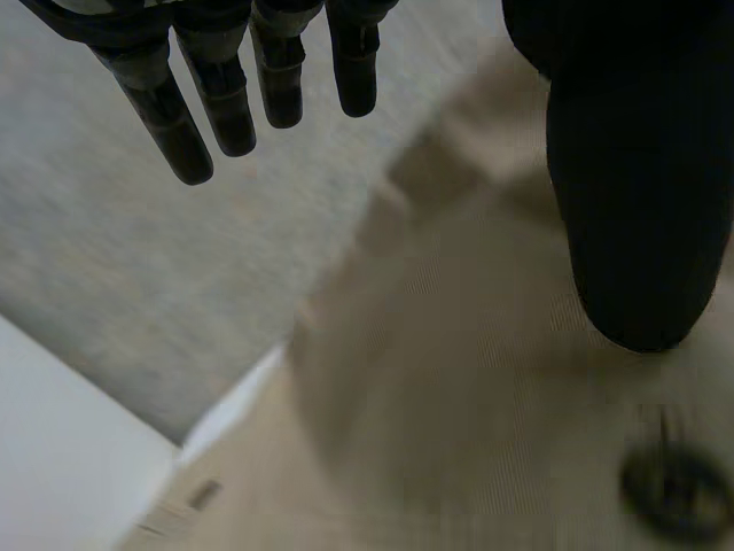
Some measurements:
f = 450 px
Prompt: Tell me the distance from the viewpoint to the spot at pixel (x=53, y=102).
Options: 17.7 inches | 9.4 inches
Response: 17.7 inches

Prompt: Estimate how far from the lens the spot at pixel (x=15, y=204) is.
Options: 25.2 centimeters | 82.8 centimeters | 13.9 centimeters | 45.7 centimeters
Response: 45.7 centimeters

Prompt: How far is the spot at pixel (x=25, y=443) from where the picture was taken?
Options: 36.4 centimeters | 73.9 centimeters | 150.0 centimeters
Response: 36.4 centimeters

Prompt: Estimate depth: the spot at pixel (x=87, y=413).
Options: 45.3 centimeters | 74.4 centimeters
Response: 45.3 centimeters

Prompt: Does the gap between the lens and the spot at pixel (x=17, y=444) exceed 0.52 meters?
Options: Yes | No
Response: No

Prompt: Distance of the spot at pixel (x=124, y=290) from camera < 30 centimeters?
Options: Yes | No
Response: No

